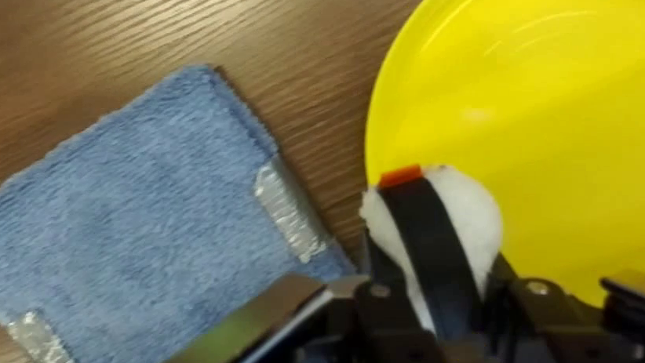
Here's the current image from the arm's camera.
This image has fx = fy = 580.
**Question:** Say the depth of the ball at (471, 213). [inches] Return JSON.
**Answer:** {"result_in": 5.9}

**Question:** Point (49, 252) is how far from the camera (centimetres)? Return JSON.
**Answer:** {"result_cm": 27.9}

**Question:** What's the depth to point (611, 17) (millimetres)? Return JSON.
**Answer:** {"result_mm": 241}

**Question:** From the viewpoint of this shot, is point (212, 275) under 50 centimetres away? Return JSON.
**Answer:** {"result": true}

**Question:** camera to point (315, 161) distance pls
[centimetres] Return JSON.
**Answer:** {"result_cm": 27.4}

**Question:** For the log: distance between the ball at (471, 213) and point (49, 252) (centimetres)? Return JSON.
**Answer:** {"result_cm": 21.5}

